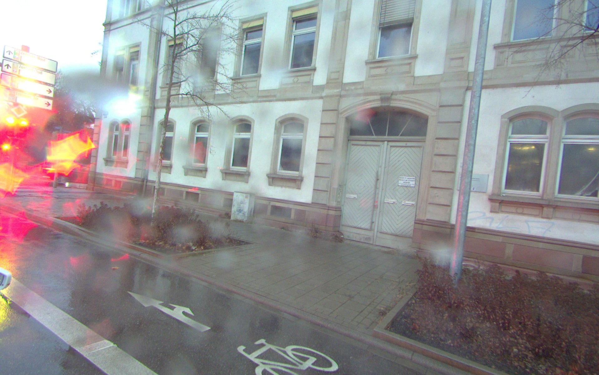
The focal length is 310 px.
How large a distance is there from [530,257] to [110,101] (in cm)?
1984

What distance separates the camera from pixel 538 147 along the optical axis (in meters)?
7.39

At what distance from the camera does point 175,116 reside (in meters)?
14.2

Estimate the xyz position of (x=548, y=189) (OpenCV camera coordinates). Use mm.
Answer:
(5722, -135, 7118)

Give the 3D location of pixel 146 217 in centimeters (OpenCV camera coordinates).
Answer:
(-360, 48, 719)

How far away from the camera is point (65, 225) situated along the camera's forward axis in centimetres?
734

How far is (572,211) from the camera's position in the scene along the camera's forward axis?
270 inches

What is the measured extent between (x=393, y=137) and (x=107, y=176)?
51.0ft

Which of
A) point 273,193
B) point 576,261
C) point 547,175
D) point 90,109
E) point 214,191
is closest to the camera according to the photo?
point 576,261

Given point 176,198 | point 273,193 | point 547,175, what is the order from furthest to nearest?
point 176,198, point 273,193, point 547,175

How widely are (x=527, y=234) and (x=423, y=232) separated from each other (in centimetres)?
228

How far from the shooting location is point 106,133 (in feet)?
56.6

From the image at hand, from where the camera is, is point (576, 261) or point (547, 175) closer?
point (576, 261)

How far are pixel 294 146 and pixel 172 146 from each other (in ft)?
22.2

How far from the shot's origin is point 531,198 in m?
7.37

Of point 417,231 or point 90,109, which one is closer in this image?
point 417,231

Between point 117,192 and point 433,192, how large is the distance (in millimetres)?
15391

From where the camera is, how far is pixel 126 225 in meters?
6.97

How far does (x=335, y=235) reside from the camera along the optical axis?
954 cm

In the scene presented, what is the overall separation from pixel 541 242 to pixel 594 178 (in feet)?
5.69

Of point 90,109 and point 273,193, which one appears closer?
point 273,193

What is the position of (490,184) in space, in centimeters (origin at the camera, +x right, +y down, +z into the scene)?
(477, -28, 773)

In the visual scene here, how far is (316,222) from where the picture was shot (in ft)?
33.0
